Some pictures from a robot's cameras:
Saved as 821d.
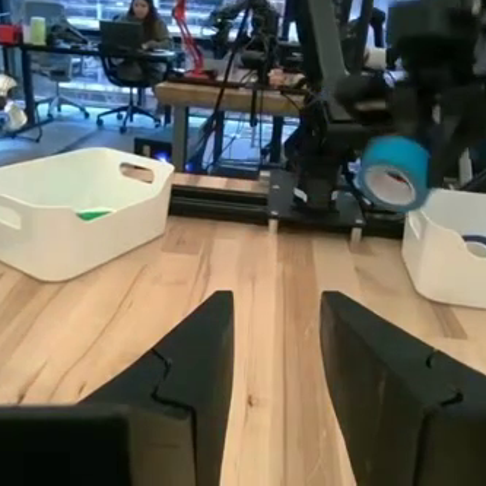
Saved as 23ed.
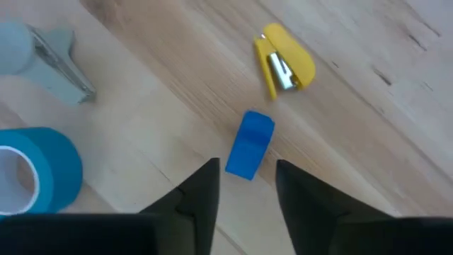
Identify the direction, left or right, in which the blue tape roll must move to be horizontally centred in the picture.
right
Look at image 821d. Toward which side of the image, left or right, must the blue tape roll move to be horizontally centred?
left
